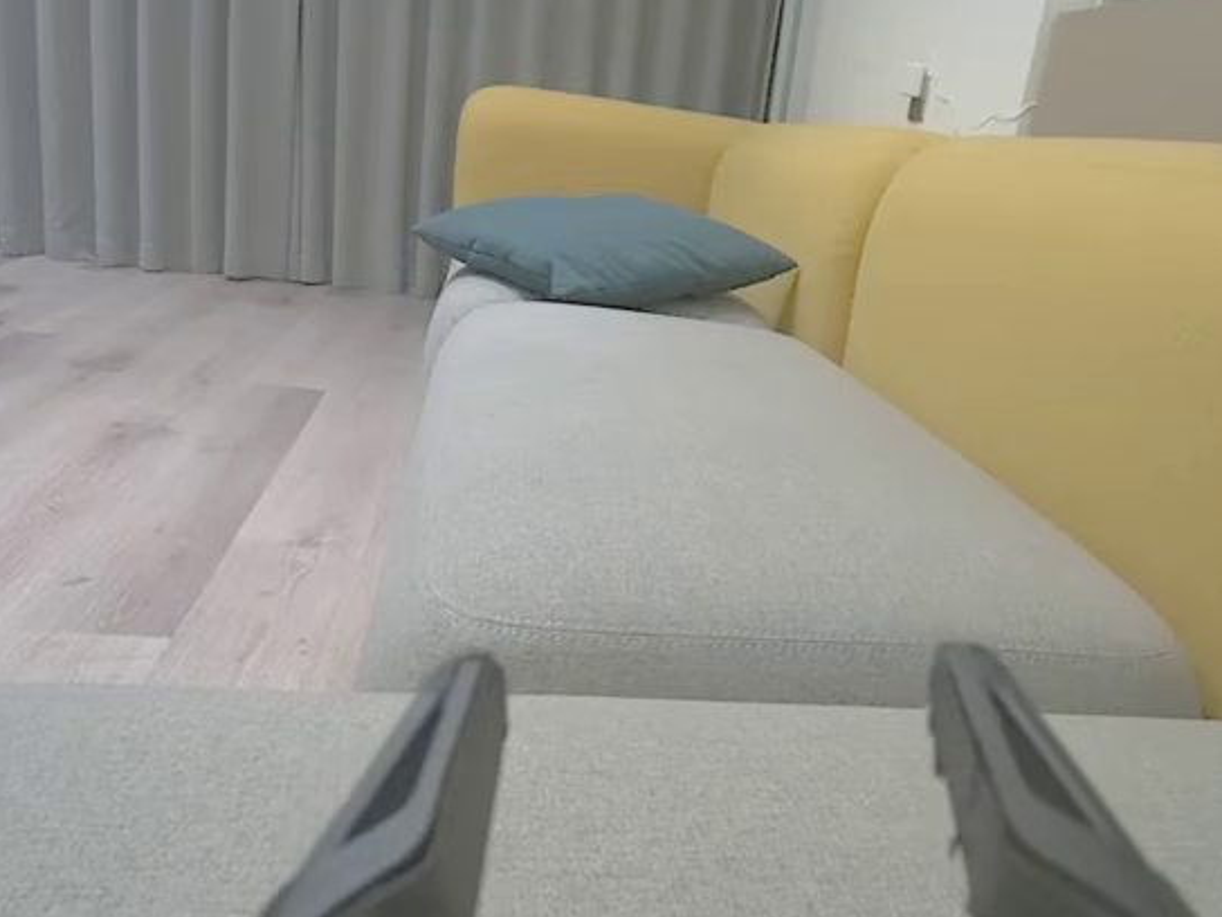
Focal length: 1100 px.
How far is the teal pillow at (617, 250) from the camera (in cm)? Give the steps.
Actual size ≈ 57.0 cm
Edges: (439, 250), (778, 250)
Size in pixels = 778 - 439 = 339 px
Depth = focal length × actual size / size in pixels = 1100 × 57.0 / 339 = 185.0 cm
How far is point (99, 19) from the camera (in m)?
3.179
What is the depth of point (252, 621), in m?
1.319
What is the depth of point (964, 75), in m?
2.110
